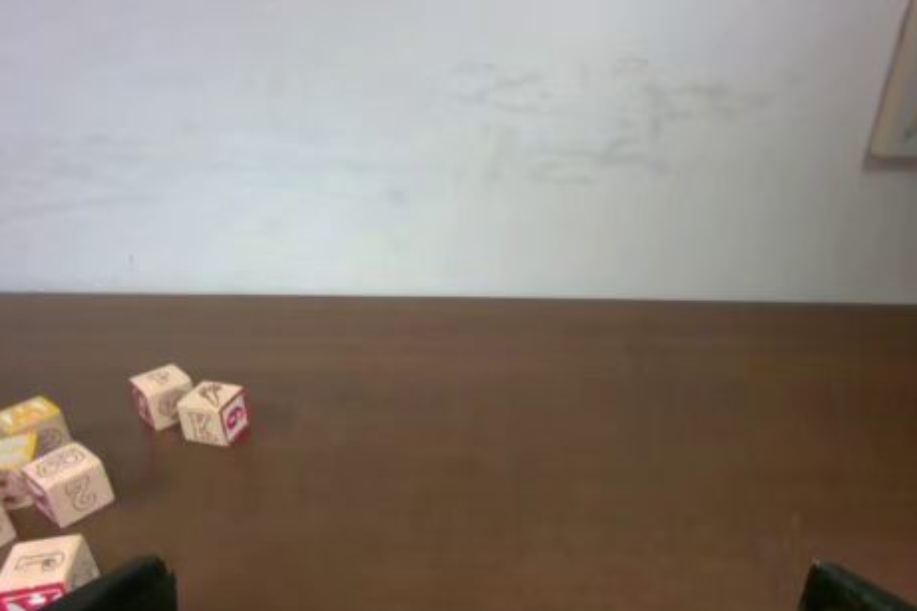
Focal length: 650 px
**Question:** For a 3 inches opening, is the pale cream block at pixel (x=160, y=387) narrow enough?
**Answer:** Yes

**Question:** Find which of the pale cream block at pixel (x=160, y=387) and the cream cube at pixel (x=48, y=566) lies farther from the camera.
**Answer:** pale cream block

